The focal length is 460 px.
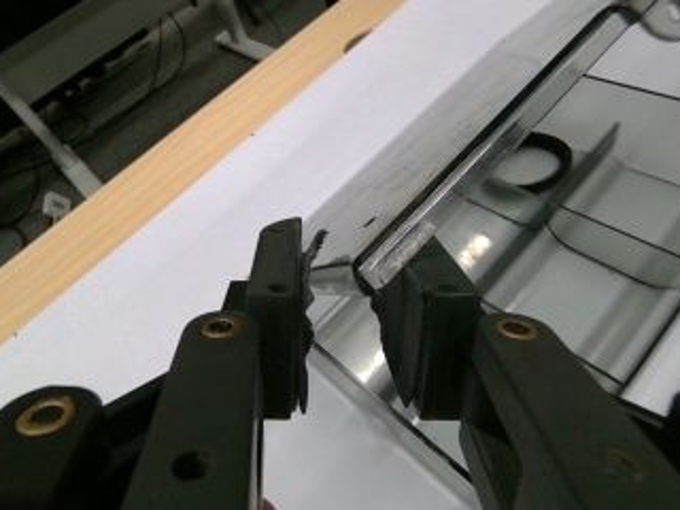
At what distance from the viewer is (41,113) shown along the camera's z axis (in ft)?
5.673

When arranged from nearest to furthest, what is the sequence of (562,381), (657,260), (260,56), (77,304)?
(562,381), (657,260), (77,304), (260,56)

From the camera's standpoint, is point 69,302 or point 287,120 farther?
point 287,120

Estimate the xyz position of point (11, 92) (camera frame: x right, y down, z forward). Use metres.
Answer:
(-0.922, -0.456, 1.217)

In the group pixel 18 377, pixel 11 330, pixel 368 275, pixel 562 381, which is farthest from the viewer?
pixel 11 330

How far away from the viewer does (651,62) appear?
11.29 inches

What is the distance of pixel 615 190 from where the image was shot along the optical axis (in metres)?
0.237

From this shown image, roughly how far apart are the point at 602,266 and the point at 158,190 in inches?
11.64

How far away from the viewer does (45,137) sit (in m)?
1.335

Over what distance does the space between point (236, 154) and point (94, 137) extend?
1512mm

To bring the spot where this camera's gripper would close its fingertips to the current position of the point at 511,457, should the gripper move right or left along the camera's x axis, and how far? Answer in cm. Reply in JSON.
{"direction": "right", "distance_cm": 2.4}

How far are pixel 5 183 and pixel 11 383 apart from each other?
5.323 feet

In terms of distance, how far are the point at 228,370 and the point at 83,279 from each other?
10.23 inches

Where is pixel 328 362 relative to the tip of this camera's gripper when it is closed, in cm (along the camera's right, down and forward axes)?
(-0.9, 4.3, 10.1)

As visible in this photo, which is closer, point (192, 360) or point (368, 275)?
point (192, 360)

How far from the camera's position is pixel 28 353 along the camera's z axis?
0.253m

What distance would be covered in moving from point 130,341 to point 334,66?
9.69 inches

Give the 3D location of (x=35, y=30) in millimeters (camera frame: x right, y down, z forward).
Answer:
(-867, -637, 1236)

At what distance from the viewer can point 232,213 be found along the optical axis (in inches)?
11.26

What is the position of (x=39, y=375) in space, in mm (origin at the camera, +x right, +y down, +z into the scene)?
(-168, 67, 243)

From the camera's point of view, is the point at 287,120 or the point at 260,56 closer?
the point at 287,120

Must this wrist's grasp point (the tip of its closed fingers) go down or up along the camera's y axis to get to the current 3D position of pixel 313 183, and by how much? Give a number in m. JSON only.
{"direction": "up", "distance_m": 0.051}

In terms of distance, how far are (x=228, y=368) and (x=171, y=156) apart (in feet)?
1.123

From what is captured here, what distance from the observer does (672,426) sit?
6.7 cm

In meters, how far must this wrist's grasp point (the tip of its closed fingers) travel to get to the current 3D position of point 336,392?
0.109

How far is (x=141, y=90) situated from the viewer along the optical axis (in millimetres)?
1675

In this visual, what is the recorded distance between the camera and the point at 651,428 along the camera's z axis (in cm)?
7.1
